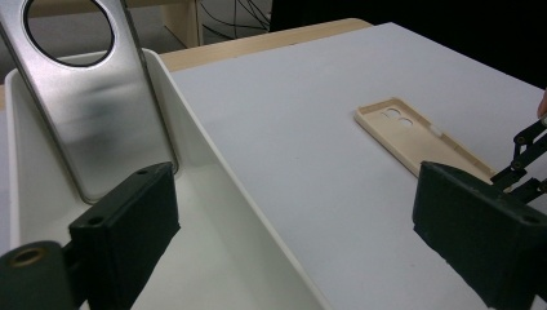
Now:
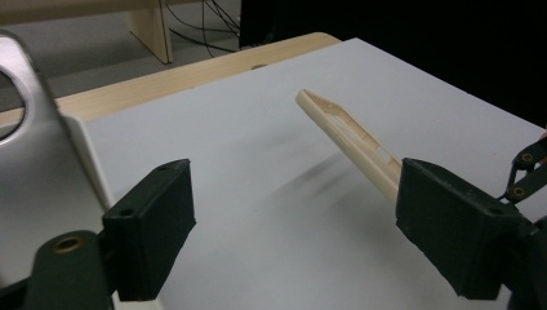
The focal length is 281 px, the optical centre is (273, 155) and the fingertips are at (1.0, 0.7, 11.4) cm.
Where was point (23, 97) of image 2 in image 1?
[113, 27]
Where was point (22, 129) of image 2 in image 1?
[109, 57]
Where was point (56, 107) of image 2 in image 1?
[137, 40]
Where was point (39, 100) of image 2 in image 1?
[124, 31]
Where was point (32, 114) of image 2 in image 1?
[118, 43]
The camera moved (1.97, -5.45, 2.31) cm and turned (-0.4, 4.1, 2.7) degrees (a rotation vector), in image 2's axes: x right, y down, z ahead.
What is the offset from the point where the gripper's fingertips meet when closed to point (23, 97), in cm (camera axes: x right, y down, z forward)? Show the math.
Match in image 1: (113, 27)
Lens distortion: small
With the camera's turn undone = (113, 27) rotated by (0.4, -4.1, -2.7) degrees = (78, 27)
Parallax in y = 27 - 97 = -70 px
Pixels from centre = 27 - 155 = -128 px
Depth = (focal length · move down - pixels from centre · move ahead) / parallax = (281 · (-5.45) - (-128) · 2.31) / (-70) = (-1531.45 - (-295.68)) / (-70) = -1235.77 / (-70) = 17.7 cm
Right of the camera ≈ -15.9 cm
Down from the camera ≈ -3.7 cm
Offset = (right, down, depth) - fingertips = (-15.9, -3.7, 17.7) - (1.0, 0.7, 11.4) = (-16.9, -4.4, 6.3) cm
Between the fingers? no
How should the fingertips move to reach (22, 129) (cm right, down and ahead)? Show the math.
Match in image 1: (109, 57)
Lens distortion: small
With the camera's turn undone = (109, 57) rotated by (0.4, -4.1, -2.7) degrees = (76, 59)
Parallax in y = 59 - 129 = -70 px
Pixels from centre = 59 - 155 = -96 px
Depth = (focal length · move down - pixels from centre · move ahead) / parallax = (281 · (-5.45) - (-96) · 2.31) / (-70) = (-1531.45 - (-221.76)) / (-70) = -1309.69 / (-70) = 18.7 cm
Right of the camera ≈ -16.9 cm
Down from the camera ≈ -1.7 cm
Offset = (right, down, depth) - fingertips = (-16.9, -1.7, 18.7) - (1.0, 0.7, 11.4) = (-17.9, -2.4, 7.3) cm
Between the fingers? no
